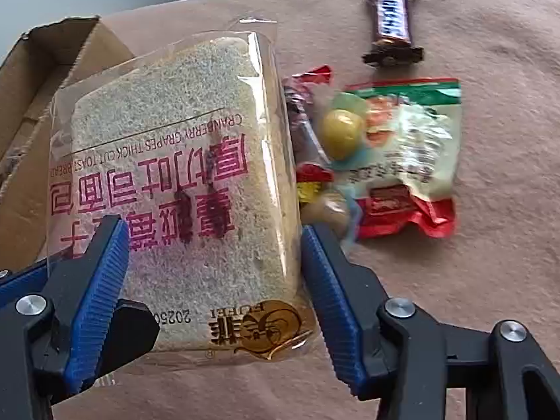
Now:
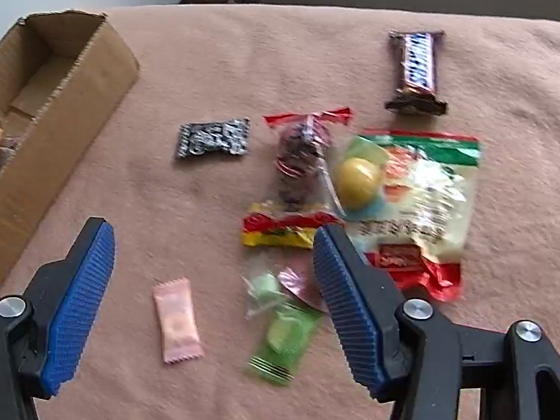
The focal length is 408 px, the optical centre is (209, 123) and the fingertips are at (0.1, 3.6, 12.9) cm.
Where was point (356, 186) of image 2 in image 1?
[338, 135]
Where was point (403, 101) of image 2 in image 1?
[379, 52]
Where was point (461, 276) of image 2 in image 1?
[455, 212]
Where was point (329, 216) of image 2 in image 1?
[316, 168]
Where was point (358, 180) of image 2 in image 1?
[340, 129]
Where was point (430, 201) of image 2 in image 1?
[415, 142]
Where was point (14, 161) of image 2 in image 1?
[25, 160]
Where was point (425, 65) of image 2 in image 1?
[398, 16]
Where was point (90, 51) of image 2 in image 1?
[87, 50]
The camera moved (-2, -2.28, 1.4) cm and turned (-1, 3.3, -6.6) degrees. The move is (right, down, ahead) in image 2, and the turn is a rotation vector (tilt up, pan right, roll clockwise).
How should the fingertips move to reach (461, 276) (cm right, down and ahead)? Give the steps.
Match in image 1: (455, 212)
Lens distortion: too large to triangulate
Depth by eye ≈ 16.2 cm
Right of the camera ≈ 12.4 cm
Down from the camera ≈ 7.5 cm
Offset = (right, down, depth) − fingertips = (12.4, 7.5, 16.2) − (0.1, 3.6, 12.9) = (12.3, 3.9, 3.3) cm
Is that point where the fingertips would close? no
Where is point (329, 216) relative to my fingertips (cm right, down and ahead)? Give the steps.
Match in image 1: (316, 168)
Lens distortion: too large to triangulate
Depth by eye ≈ 20.1 cm
Right of the camera ≈ 6.2 cm
Down from the camera ≈ 4.8 cm
Offset = (right, down, depth) − fingertips = (6.2, 4.8, 20.1) − (0.1, 3.6, 12.9) = (6.1, 1.2, 7.2) cm
Is that point where the fingertips would close? no
